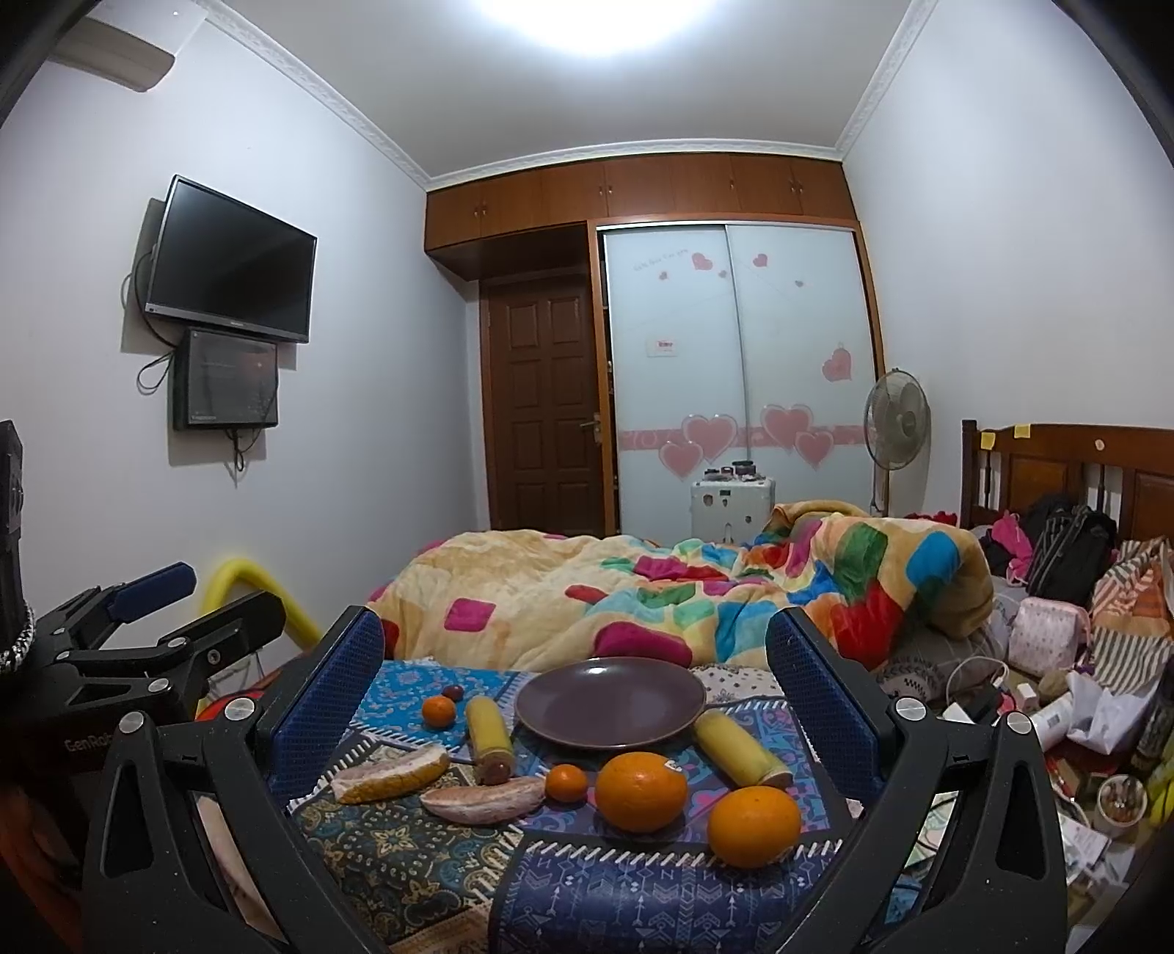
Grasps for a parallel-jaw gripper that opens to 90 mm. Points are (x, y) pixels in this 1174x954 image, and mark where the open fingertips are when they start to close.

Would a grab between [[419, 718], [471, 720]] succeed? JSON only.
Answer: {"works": false, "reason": "blocked"}

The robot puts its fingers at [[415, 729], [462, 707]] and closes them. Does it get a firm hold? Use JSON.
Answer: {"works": true}

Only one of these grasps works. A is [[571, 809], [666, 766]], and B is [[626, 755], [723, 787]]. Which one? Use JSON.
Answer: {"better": "A", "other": "slips"}

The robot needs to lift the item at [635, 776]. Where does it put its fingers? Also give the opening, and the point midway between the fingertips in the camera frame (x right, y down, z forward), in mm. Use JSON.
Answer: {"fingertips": [[582, 799], [702, 796]], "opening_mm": 86, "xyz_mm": [49, 223, 265]}

